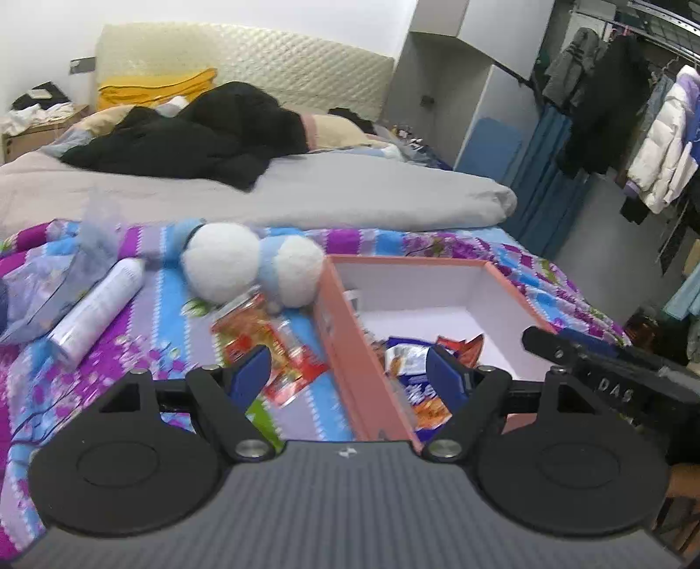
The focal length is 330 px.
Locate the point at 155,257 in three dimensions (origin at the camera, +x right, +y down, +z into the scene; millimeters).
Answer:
(-336, -31, 497)

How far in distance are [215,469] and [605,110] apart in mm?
1757

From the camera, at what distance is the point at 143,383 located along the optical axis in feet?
0.262

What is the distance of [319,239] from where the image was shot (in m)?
0.655

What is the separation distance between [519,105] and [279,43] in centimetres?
166.0

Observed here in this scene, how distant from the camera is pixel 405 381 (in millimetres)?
420

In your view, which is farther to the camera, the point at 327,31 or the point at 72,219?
the point at 327,31

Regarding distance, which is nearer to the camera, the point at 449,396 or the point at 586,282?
the point at 449,396

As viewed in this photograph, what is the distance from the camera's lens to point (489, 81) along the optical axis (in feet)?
5.505

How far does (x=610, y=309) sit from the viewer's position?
1.875 meters

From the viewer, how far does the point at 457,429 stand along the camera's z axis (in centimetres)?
6.7

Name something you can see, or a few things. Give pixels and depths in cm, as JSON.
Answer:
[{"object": "pink box", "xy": [346, 350], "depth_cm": 40.9}, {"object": "plush toy", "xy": [250, 267], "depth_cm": 47.6}, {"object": "white can", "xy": [99, 307], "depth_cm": 36.1}, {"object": "bedspread", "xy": [145, 355], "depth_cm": 37.9}]

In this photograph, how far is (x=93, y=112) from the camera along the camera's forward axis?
1223mm

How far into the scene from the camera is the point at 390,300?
583 millimetres

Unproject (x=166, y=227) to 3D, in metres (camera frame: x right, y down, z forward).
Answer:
(-0.335, -0.087, 0.532)

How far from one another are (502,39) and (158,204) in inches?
82.40

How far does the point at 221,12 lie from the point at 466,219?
1729mm

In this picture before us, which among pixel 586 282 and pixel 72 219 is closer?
pixel 72 219
